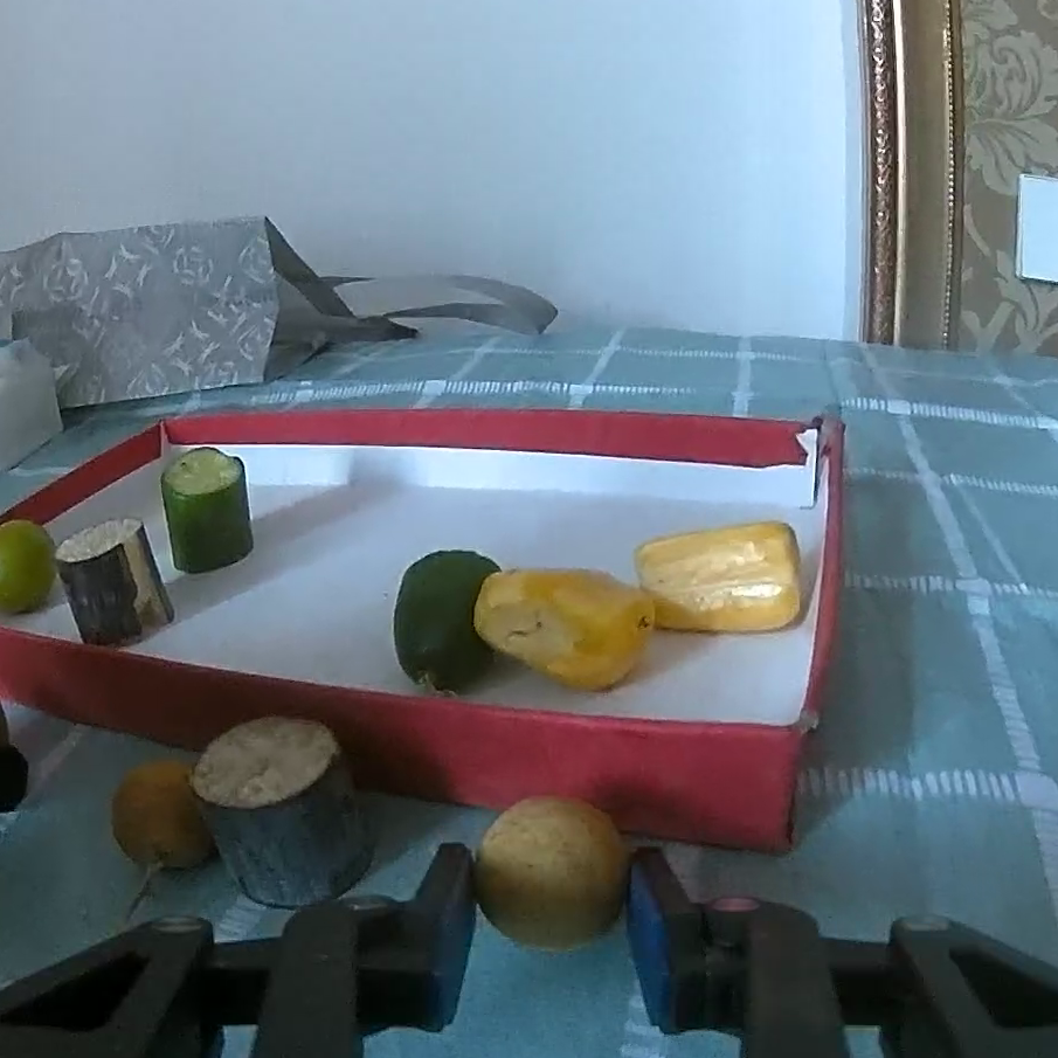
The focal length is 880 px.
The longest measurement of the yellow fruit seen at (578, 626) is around 4.6 cm.
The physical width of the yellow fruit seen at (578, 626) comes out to 2.9 cm.
